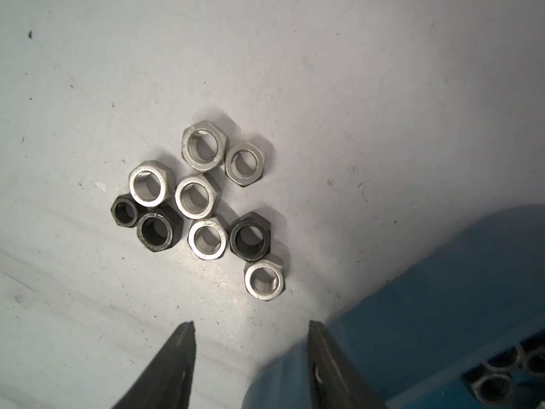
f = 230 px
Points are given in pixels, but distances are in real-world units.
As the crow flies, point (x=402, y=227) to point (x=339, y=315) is 62 millimeters.
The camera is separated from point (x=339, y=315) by 147 millimeters.
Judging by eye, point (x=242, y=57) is 121 millimeters from the camera.
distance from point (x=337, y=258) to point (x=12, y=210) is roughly 219 millimeters
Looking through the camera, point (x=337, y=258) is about 140 millimeters away.
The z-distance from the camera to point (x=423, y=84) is 121 millimeters.
